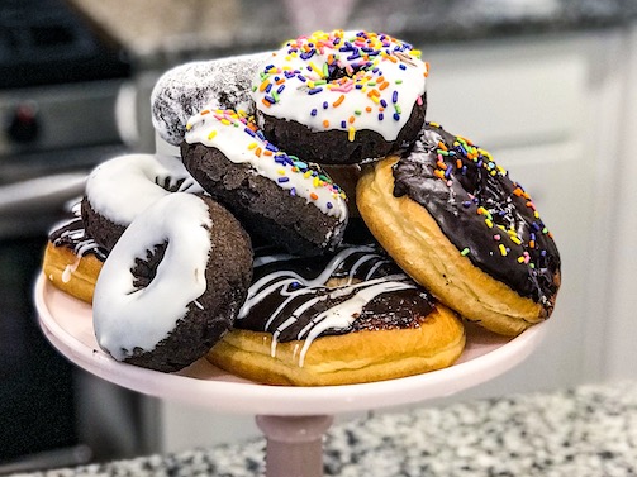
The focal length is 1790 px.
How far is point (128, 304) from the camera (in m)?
0.810
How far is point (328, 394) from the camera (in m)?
0.803
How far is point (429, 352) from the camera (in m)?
0.824
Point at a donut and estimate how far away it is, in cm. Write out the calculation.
Position in the image: (336, 322)
Edge pixels: (217, 342), (460, 322)
Apparent size = √((460 - 217)² + (342 - 322)²) = 244 px
Real size ≈ 11.3 cm
Distance from the camera = focal length · real size / apparent size = 1790 · 11.3 / 244 = 82.9 cm
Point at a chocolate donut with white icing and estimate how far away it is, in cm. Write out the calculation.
Position in the image: (172, 284)
Edge pixels: (123, 361), (220, 205)
Apparent size = √((220 - 123)² + (361 - 205)²) = 184 px
Real size ≈ 8.3 cm
Distance from the camera = focal length · real size / apparent size = 1790 · 8.3 / 184 = 80.7 cm
